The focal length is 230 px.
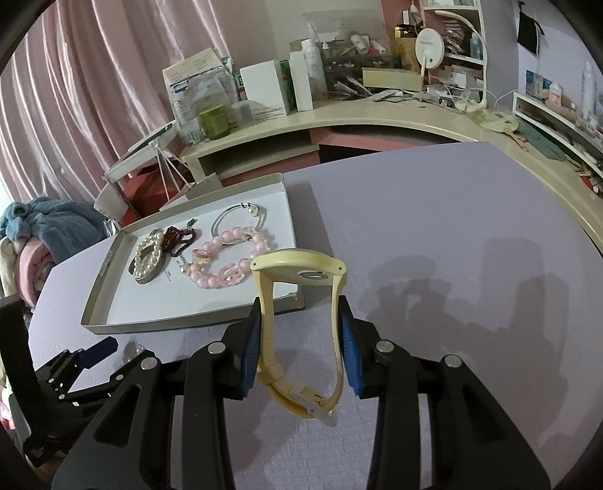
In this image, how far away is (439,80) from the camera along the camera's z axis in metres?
0.576

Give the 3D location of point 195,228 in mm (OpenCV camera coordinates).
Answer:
(-148, -23, 301)

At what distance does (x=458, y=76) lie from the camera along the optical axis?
0.527m

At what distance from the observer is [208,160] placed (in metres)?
0.629

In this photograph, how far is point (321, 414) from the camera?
9.5cm

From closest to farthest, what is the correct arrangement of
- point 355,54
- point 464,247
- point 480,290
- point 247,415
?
point 247,415, point 480,290, point 464,247, point 355,54

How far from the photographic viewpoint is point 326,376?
5.90 inches

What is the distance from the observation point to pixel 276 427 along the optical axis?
12.8cm

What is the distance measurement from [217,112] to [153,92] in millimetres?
439

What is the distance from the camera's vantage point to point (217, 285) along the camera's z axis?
0.722 ft

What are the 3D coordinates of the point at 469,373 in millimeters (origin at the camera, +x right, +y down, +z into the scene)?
(55, 42, 53)

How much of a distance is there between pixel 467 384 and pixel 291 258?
9.0 centimetres

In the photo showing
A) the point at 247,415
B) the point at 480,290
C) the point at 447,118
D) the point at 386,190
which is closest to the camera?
the point at 247,415

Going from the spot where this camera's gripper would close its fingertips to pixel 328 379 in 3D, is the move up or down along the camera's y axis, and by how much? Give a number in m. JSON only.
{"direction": "down", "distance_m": 0.060}

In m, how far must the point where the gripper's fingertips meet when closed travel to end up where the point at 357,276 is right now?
0.089

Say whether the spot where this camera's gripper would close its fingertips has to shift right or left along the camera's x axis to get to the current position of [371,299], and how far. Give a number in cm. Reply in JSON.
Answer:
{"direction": "right", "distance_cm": 5.8}

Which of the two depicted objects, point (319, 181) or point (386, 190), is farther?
point (319, 181)

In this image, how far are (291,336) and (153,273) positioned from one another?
0.658 ft

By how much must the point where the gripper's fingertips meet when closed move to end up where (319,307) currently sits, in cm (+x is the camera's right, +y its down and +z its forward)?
(1.4, 1.5, 6.1)

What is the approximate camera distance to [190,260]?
262 mm

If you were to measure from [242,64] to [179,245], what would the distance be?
82.6 centimetres

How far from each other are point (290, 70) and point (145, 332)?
0.718 m

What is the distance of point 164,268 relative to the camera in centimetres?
26.1

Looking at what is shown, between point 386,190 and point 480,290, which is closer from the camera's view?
point 480,290

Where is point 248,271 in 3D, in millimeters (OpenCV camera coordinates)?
(-53, 26, 228)

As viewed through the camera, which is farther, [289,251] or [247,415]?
[247,415]

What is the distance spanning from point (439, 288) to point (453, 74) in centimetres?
88.3
